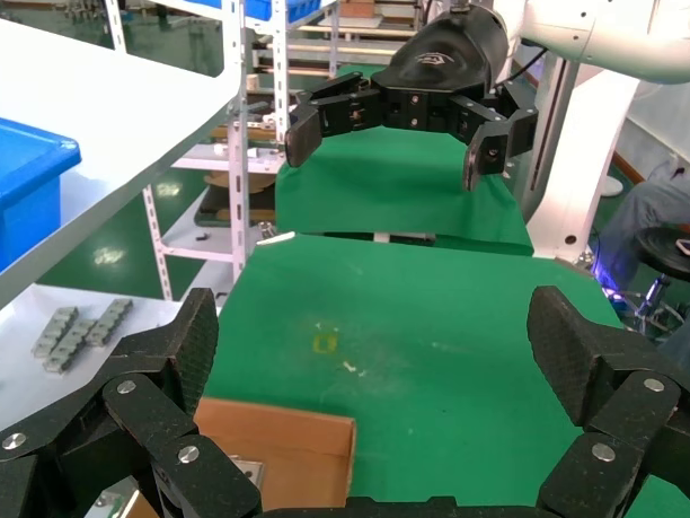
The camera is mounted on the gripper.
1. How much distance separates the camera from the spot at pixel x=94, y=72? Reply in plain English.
Along the camera's viewing axis, the spot at pixel x=94, y=72 is 0.62 m out.
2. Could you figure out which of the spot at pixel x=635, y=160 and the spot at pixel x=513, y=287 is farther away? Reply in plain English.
In terms of distance to the camera, between the spot at pixel x=635, y=160 and the spot at pixel x=513, y=287 the larger belongs to the spot at pixel x=635, y=160.
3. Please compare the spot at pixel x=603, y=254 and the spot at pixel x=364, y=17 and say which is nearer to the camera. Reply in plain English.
Out of the spot at pixel x=603, y=254 and the spot at pixel x=364, y=17, closest to the camera is the spot at pixel x=603, y=254.
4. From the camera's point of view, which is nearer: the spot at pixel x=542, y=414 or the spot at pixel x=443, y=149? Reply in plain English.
Of the spot at pixel x=542, y=414 and the spot at pixel x=443, y=149, the lower depth value goes to the spot at pixel x=542, y=414.
